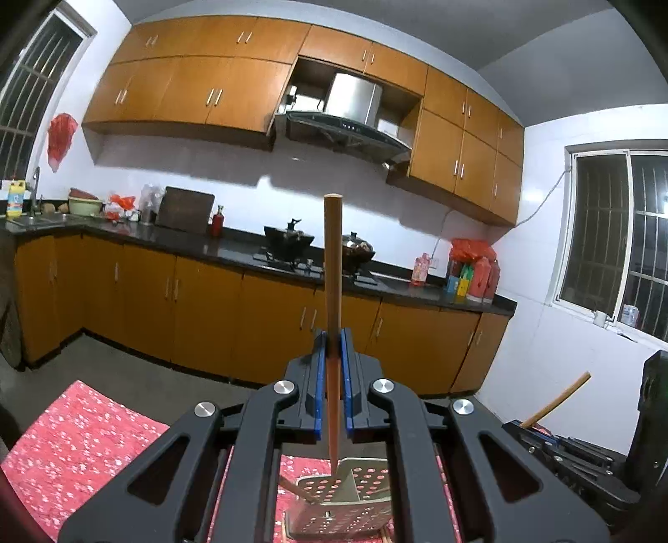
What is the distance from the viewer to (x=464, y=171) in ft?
5.15

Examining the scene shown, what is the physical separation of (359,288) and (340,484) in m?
1.14

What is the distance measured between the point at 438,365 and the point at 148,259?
1.89 m

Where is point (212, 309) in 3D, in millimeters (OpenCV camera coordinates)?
(-629, 196, 1229)

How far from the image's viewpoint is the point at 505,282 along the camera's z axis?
178.9 cm

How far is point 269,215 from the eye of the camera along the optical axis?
1740mm

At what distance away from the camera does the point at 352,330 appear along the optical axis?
54.96 inches

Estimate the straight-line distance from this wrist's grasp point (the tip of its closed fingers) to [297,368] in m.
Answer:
0.04

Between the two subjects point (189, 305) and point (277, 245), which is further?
point (277, 245)

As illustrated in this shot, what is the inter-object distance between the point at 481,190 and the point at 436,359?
1.26 meters

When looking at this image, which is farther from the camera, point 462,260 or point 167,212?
point 462,260

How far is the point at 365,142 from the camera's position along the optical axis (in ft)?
4.74

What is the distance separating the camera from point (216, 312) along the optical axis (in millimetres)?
1237

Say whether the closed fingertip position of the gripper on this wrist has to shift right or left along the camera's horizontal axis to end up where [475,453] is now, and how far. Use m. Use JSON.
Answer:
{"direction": "right", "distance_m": 0.038}

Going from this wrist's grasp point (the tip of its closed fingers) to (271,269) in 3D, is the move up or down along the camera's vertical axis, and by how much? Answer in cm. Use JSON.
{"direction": "up", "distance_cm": 4.4}

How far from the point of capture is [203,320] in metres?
1.23

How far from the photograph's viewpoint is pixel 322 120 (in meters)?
1.28

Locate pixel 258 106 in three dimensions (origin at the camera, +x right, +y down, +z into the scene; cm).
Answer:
(-44.2, -97.3, 125.4)

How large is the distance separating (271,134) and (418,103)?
3.447 ft

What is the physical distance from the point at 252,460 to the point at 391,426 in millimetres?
40

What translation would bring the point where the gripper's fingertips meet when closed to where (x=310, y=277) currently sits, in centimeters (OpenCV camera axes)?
(-11.5, -0.2, 116.7)

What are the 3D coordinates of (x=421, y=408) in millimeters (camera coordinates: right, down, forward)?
(27, 41, 67)

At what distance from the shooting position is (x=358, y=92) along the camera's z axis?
4.587ft

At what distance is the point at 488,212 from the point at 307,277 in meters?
1.50

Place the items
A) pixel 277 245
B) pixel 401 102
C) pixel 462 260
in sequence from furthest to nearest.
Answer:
1. pixel 462 260
2. pixel 401 102
3. pixel 277 245

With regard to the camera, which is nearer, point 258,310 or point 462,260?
point 258,310

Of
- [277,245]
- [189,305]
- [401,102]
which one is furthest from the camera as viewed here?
[401,102]
